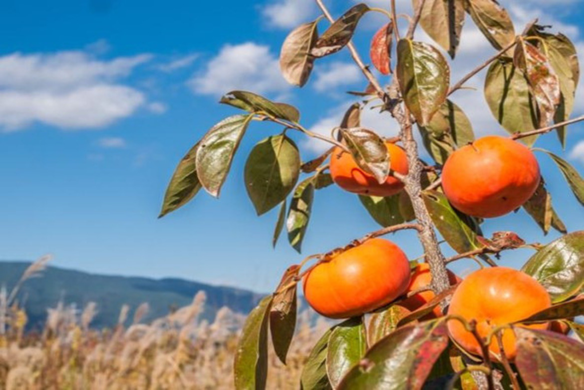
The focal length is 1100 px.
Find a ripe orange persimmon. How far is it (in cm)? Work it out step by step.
Position in the image: (357, 279)
Opposite edges: (306, 299), (406, 261)
Span in pixels = sqrt((406 - 306)**2 + (299 - 261)**2) = 107 px
Real span ~ 7.5 cm
Distance from the camera = focal length * real span / span in pixels = 1100 * 7.5 / 107 = 77.1 cm
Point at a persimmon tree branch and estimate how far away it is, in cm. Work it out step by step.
Position in the image: (304, 130)
Opposite edges: (261, 116), (347, 149)
Span in pixels = sqrt((347 - 261)**2 + (149 - 116)**2) = 92 px
Real span ~ 7.1 cm
Distance from the camera = focal length * real span / span in pixels = 1100 * 7.1 / 92 = 84.9 cm
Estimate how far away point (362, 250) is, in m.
0.775
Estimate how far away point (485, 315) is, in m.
0.695
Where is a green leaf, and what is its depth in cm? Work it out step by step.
Position in the image: (284, 313)
Opposite edges: (280, 361), (291, 266)
Span in pixels = sqrt((291 - 280)**2 + (361 - 266)**2) = 96 px
Real span ~ 7.0 cm
Distance from the camera = focal length * real span / span in pixels = 1100 * 7.0 / 96 = 80.2 cm
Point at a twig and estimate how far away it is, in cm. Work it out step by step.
Position in the image: (490, 59)
Opposite edges: (447, 93), (536, 21)
Span in pixels = sqrt((536 - 447)**2 + (93 - 21)**2) = 114 px
Real span ~ 9.1 cm
Distance from the camera = focal length * real span / span in pixels = 1100 * 9.1 / 114 = 87.8 cm
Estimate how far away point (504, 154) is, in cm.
78.6
